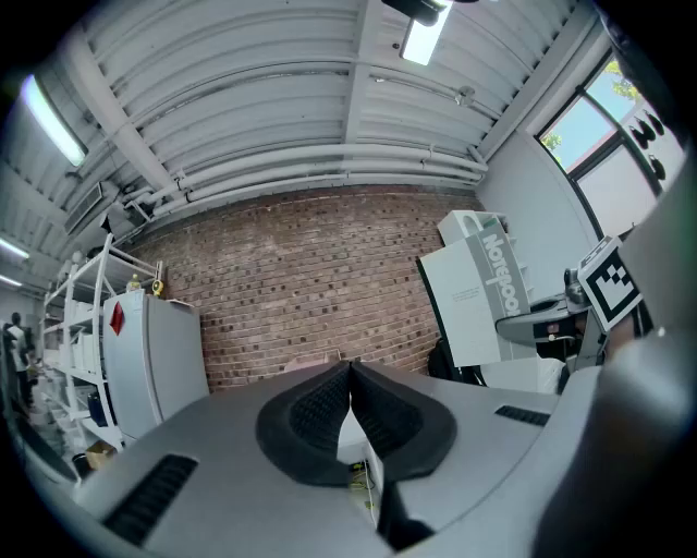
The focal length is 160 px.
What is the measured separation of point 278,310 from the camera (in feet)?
3.890

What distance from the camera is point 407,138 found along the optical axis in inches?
59.01

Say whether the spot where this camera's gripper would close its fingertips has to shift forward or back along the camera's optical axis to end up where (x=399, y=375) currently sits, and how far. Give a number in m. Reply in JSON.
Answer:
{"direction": "back", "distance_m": 0.025}

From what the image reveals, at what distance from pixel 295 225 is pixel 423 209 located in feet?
4.498

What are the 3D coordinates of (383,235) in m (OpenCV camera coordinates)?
(0.329, -0.411, 1.493)

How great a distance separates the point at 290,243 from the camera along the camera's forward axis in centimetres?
135.0

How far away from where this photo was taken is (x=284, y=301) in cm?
121.0

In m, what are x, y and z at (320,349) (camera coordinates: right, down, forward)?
(-0.206, 0.513, 1.150)

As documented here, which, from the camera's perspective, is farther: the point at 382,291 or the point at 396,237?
the point at 396,237

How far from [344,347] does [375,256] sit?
0.791m

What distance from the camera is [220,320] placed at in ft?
3.587

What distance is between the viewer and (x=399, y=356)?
1205 mm

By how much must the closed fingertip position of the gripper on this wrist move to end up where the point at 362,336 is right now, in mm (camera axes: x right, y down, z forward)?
(94, 378, 1106)

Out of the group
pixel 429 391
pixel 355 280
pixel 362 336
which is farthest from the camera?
pixel 355 280

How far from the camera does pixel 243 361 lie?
3.416ft

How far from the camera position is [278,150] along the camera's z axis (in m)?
1.078

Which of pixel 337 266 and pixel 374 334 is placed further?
pixel 337 266

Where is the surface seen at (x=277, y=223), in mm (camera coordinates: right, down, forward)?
(-652, -510, 1389)

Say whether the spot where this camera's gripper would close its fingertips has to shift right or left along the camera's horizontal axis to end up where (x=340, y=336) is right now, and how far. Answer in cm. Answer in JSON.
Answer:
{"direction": "left", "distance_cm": 7.1}

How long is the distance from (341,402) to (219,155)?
211.9cm

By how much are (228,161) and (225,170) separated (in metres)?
0.457

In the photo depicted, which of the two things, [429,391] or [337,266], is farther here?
[337,266]

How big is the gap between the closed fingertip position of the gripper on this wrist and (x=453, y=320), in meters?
0.209

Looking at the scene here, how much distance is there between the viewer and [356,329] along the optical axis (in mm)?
1224

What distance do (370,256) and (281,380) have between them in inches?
54.28

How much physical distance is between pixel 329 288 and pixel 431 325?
93.3cm

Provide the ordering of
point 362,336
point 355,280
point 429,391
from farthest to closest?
1. point 355,280
2. point 362,336
3. point 429,391
